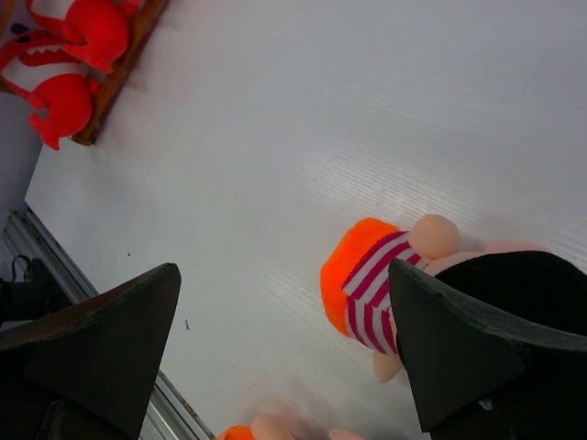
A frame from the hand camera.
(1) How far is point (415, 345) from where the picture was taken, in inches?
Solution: 4.6 inches
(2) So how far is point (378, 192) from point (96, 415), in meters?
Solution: 0.265 meters
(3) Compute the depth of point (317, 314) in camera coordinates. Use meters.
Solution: 0.329 meters
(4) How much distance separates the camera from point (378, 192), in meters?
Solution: 0.312 meters
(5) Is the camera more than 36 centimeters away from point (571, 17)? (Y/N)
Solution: N
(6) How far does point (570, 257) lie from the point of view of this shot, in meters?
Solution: 0.231 meters
